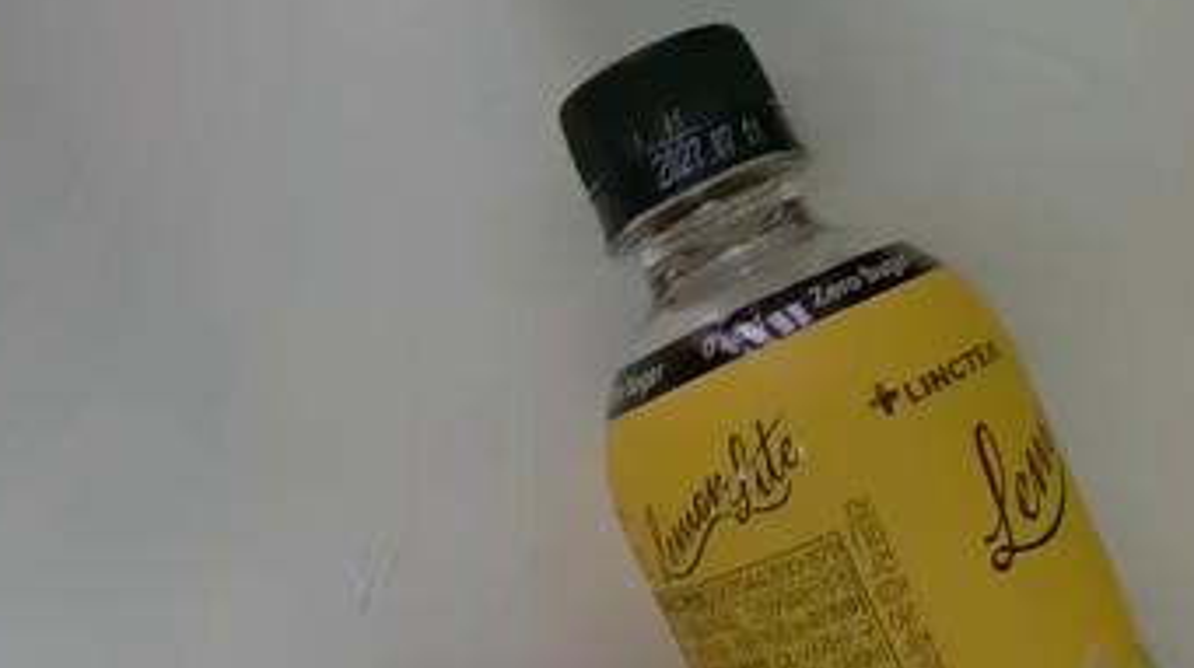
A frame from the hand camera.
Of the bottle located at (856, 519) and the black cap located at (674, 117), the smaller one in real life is the black cap.
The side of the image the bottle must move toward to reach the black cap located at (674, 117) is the left.
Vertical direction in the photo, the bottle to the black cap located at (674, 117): up.
